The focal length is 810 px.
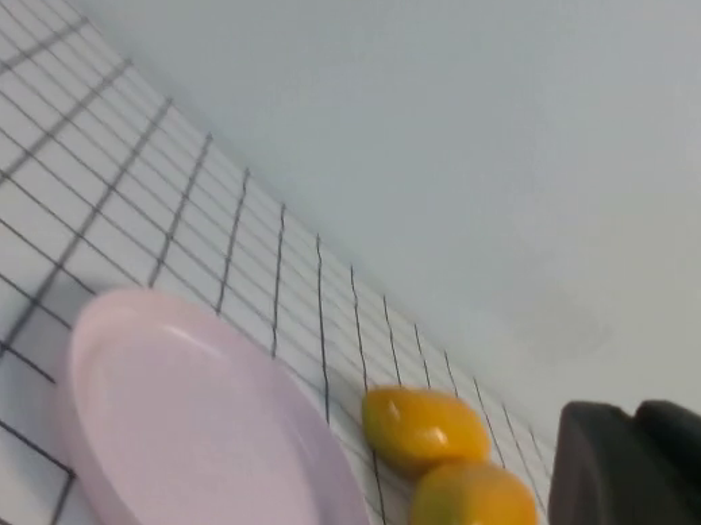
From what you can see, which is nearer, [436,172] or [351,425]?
[351,425]

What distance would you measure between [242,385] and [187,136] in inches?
11.80

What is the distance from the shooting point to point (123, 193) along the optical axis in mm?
505

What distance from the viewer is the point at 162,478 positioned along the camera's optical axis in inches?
13.30

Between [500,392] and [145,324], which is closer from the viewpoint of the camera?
[145,324]

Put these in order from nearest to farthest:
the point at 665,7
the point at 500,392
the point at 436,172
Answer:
the point at 665,7, the point at 436,172, the point at 500,392

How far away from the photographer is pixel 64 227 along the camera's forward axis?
42.2cm

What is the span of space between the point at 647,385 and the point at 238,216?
0.466m

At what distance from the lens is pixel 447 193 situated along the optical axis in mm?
747

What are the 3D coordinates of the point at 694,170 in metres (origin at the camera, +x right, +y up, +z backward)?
(0.299, 0.079, -0.733)

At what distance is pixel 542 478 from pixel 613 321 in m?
0.182

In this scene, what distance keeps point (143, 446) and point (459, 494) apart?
20.3 centimetres

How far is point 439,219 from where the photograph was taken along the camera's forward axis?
0.759m

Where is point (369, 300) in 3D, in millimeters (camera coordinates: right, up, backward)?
(17, -35, -750)

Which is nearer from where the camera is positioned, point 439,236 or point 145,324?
point 145,324

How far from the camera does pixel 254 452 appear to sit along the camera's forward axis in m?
0.407

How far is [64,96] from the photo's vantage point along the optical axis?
0.538 metres

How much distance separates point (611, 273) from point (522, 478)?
0.738ft

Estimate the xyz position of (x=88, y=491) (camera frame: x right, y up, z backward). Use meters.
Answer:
(-0.096, -0.084, -0.294)

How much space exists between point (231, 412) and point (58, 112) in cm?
23.3

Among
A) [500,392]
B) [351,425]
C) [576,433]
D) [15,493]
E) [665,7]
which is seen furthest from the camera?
[500,392]

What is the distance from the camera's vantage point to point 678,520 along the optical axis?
0.081 metres

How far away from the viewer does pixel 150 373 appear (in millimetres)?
384
